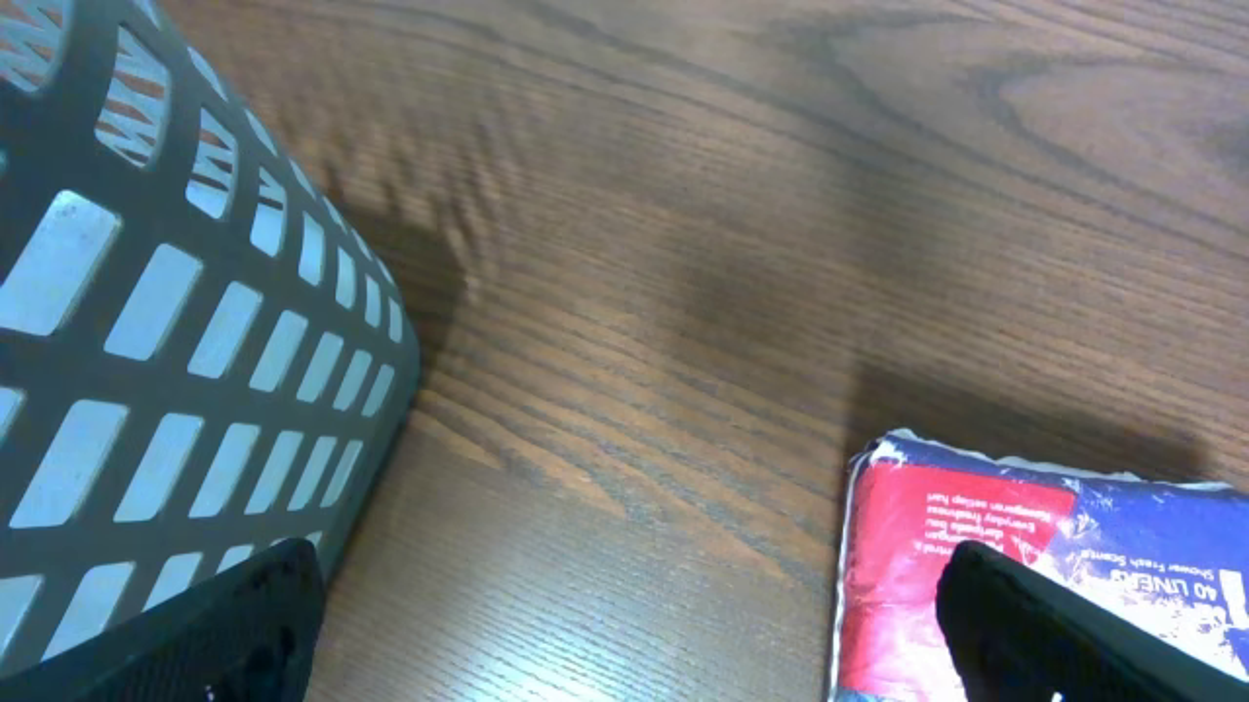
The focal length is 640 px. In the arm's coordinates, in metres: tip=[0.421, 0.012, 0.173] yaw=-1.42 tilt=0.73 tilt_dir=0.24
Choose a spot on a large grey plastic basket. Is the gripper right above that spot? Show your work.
Large grey plastic basket: pixel (209, 363)
Going straight down, the gripper lands at: (661, 545)
Gap right in the picture ≈ -0.105 m
Gap up in the picture ≈ 0.044 m
Picture right, in the arm's axes = (cos(yaw), sin(yaw)) = (cos(-1.42), sin(-1.42)) = (0.150, -0.989)
Picture up, in the arm's axes = (-sin(yaw), cos(yaw)) = (0.989, 0.150)
Move = gap right · picture right + gap up · picture up = -0.105 · (0.150, -0.989) + 0.044 · (0.989, 0.150) = (0.028, 0.110) m
Target = tip + move = (0.421, 0.012) + (0.028, 0.110) = (0.449, 0.122) m
Length of the move = √(0.028² + 0.110²) = 0.114 m
Lined up (within 0.02 m)? 0.114 ≥ 0.02, so no
